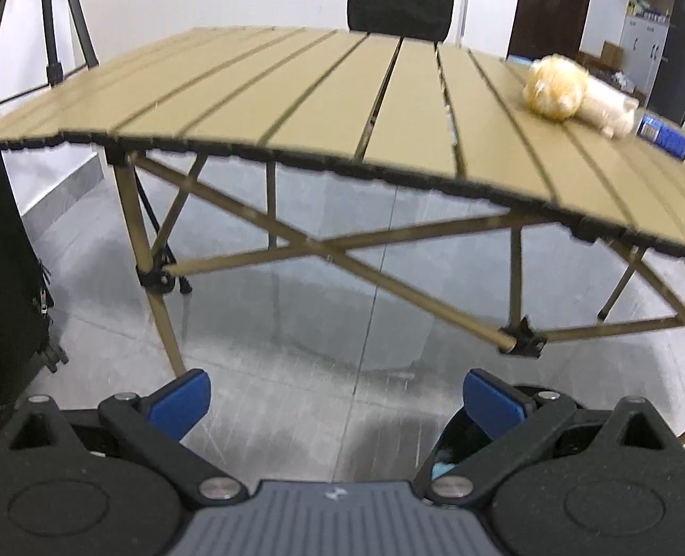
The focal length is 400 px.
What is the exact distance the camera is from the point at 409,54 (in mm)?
486

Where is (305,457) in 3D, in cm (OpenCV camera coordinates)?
(-5.6, 27.4, 56.2)

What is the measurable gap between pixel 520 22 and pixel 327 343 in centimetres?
391.3

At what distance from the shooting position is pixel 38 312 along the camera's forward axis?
540 millimetres

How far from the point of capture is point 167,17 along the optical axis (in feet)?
5.227

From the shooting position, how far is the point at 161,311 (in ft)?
1.429

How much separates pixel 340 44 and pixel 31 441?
574 millimetres

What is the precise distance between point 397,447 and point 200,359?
0.374m

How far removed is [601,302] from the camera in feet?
2.834

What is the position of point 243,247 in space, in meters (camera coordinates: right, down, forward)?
(-0.230, -0.070, 0.909)

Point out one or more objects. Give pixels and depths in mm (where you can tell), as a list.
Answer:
- tan slatted folding table (287,96): 293 mm
- tripod (48,0)
- black chair (401,8): 1097 mm
- yellow crumpled wad (554,88): 297 mm
- white crumpled wad (609,108): 309 mm

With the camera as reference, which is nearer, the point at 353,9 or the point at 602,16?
the point at 353,9

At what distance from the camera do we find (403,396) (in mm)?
656

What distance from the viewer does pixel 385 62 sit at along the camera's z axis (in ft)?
1.386

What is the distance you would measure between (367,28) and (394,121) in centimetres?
116.7

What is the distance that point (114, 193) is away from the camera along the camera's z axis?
105.7 cm

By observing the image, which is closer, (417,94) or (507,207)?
(507,207)

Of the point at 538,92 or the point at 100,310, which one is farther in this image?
the point at 100,310
